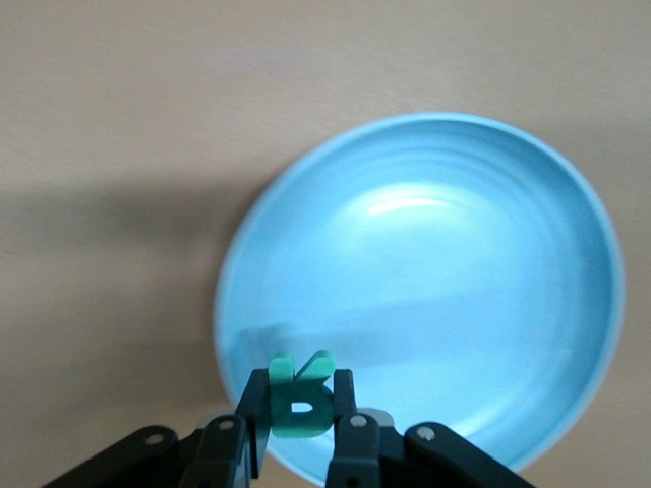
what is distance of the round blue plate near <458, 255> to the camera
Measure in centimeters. ~20.2 centimeters.
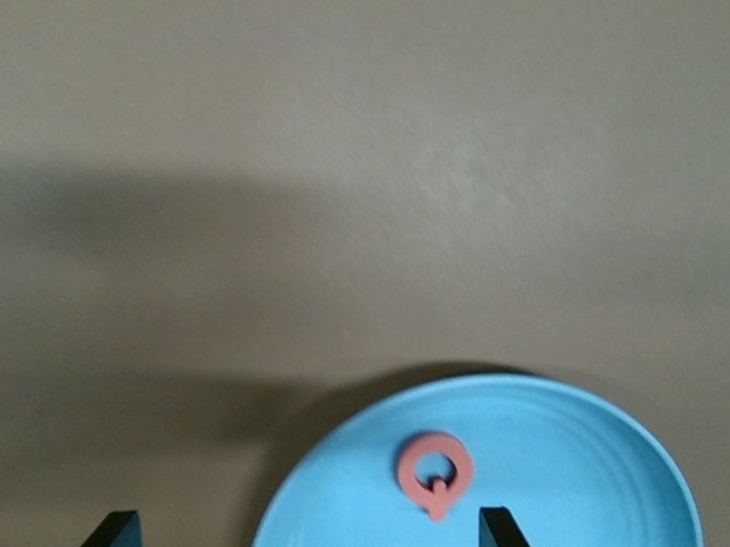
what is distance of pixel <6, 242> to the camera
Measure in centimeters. ~22.0 centimeters.
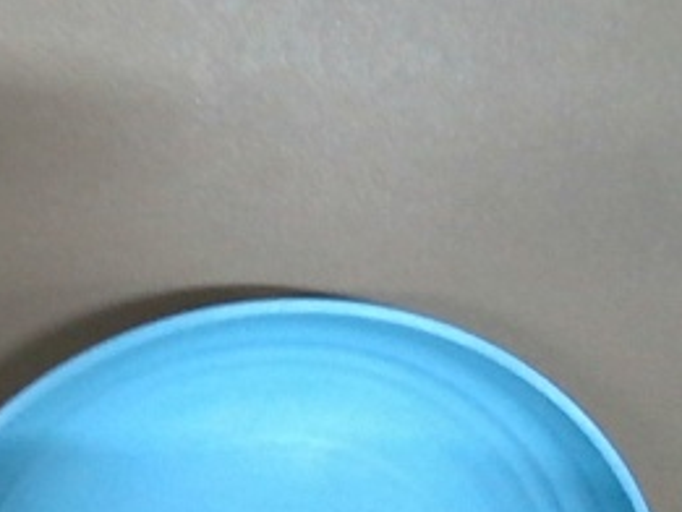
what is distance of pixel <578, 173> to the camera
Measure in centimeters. ~26.0 centimeters.
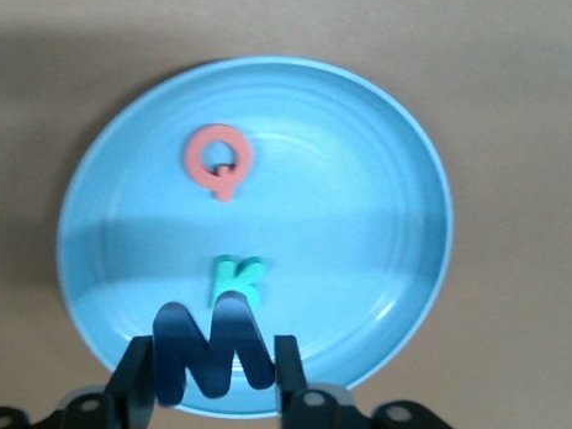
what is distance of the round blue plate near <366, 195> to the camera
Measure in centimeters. ~25.9 centimeters.
